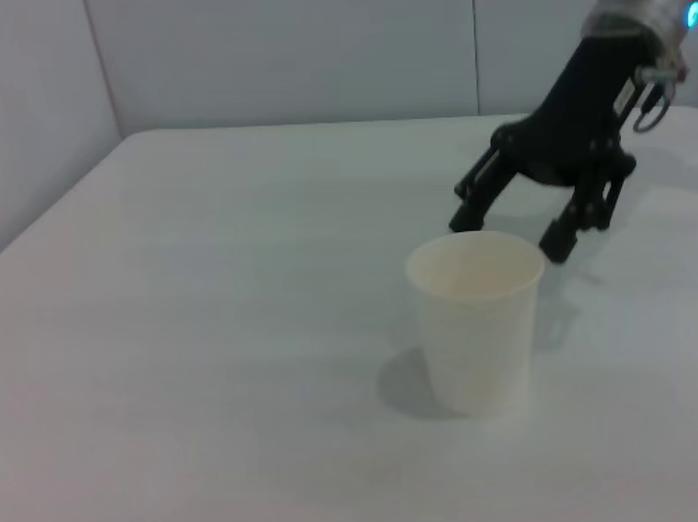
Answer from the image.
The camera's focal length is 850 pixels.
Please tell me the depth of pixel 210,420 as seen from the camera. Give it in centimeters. Depth: 47.5 centimeters.
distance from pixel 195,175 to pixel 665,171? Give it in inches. It comes to 16.5 inches.
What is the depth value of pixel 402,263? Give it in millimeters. I'd say 617 millimeters.
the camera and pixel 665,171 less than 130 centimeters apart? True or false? True
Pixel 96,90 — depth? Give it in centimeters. Around 88.8 centimeters.
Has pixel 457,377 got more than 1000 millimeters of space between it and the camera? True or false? False
